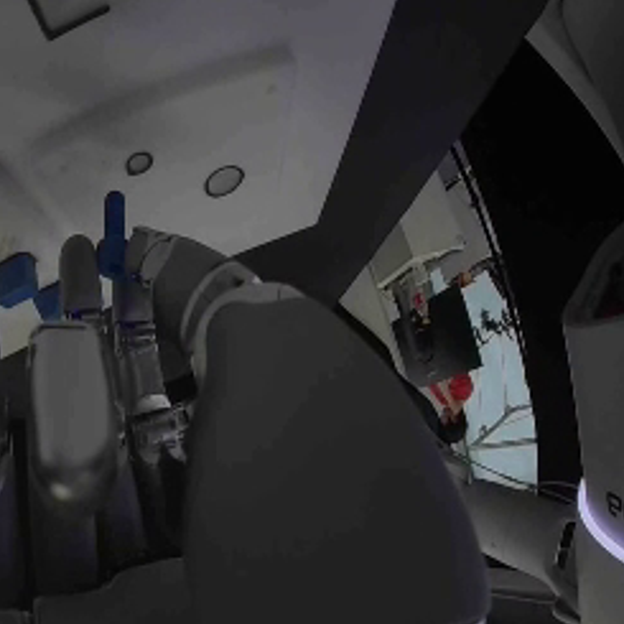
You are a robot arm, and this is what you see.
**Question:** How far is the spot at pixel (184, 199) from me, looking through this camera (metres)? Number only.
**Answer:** 0.174

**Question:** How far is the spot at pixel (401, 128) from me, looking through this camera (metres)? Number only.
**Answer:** 0.230

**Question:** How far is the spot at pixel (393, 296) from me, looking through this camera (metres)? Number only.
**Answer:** 2.005

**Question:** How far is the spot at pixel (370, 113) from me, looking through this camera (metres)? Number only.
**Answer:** 0.199

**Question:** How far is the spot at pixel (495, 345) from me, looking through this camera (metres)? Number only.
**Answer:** 3.484

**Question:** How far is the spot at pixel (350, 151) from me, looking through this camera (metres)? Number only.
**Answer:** 0.227

